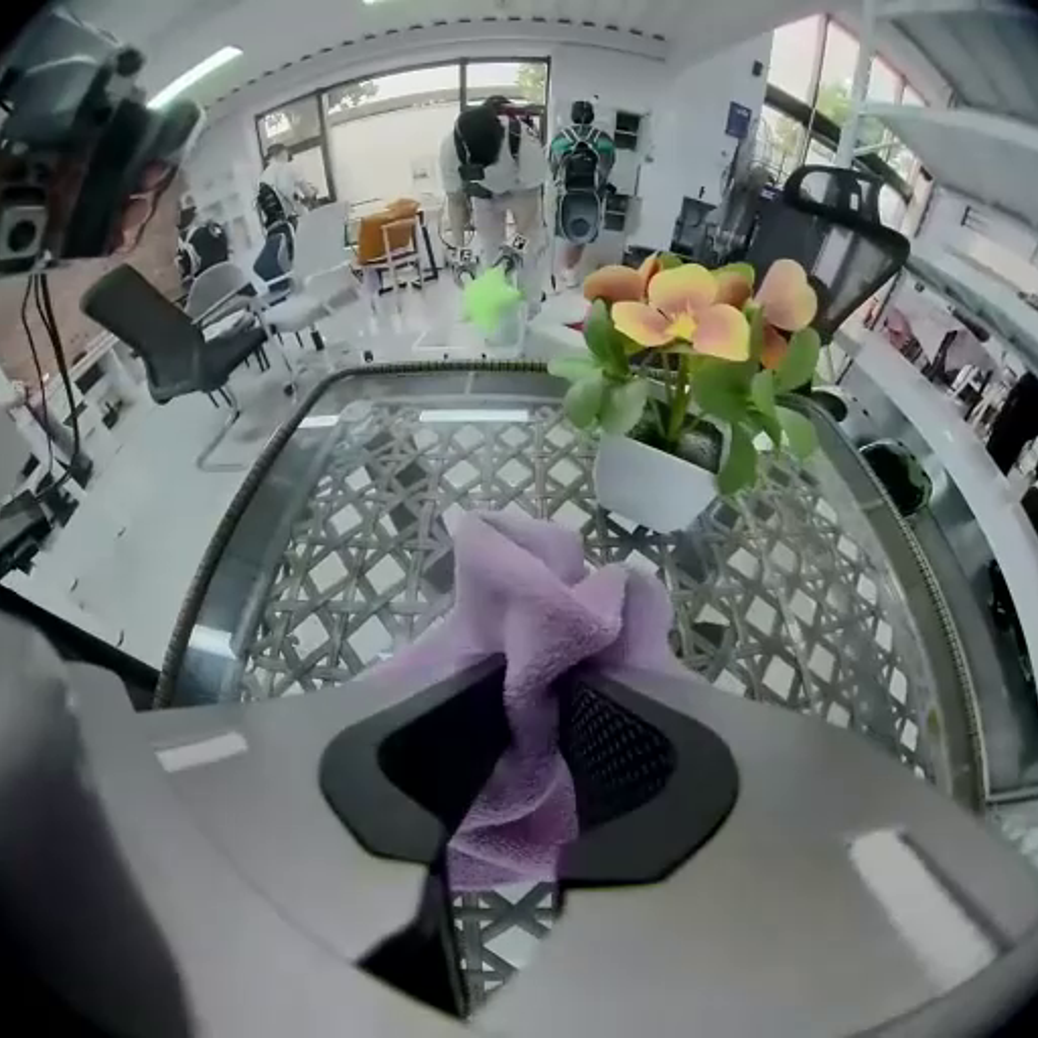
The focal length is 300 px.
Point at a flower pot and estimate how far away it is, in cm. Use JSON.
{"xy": [645, 485], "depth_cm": 16.2}
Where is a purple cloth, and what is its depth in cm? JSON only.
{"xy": [528, 603], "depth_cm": 9.9}
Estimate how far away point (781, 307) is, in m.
0.10
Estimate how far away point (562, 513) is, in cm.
21.2
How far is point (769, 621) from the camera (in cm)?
17.0
